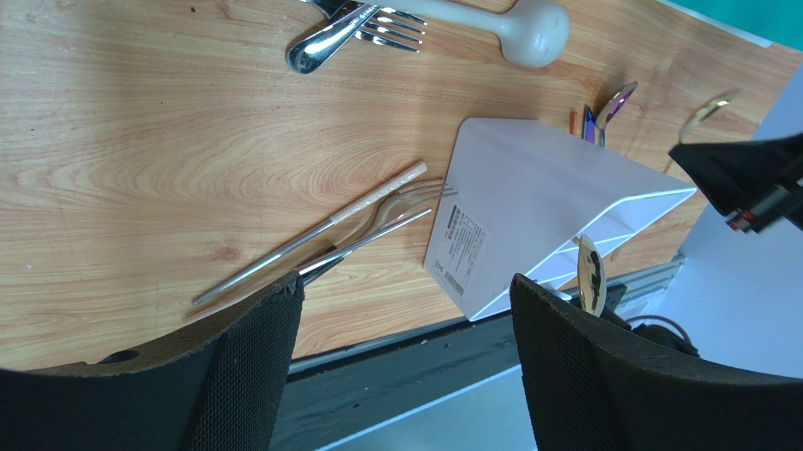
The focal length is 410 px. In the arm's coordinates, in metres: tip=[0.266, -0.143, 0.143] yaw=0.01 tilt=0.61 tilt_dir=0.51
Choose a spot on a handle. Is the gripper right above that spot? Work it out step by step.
Handle: at (313, 51)
Going straight down, the gripper lands at: (288, 150)
Error right in the image: about 0.021 m
Error up in the image: about 0.056 m
Image right, in the arm's axes = (cos(yaw), sin(yaw)) = (cos(0.01), sin(0.01)) = (1.000, 0.010)
Image up, in the arm's axes = (-sin(yaw), cos(yaw)) = (-0.010, 1.000)
Move = error right * image right + error up * image up = 0.021 * (1.000, 0.010) + 0.056 * (-0.010, 1.000) = (0.020, 0.056) m
New position = tip + move = (0.266, -0.143) + (0.020, 0.056) = (0.286, -0.087) m
Distance to move = sqrt(0.020^2 + 0.056^2) = 0.059 m
Lined up (within 0.02 m)? 0.059 >= 0.02, so no
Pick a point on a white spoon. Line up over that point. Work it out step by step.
White spoon: at (531, 29)
Going straight down, the gripper lands at: (288, 150)
Error right in the image: about 0.164 m
Error up in the image: about 0.059 m
Image right, in the arm's axes = (cos(yaw), sin(yaw)) = (cos(0.01), sin(0.01)) = (1.000, 0.010)
Image up, in the arm's axes = (-sin(yaw), cos(yaw)) = (-0.010, 1.000)
Move = error right * image right + error up * image up = 0.164 * (1.000, 0.010) + 0.059 * (-0.010, 1.000) = (0.163, 0.061) m
New position = tip + move = (0.266, -0.143) + (0.163, 0.061) = (0.429, -0.082) m
Distance to move = sqrt(0.163^2 + 0.061^2) = 0.174 m
Already lined up (within 0.02 m)? 0.174 >= 0.02, so no
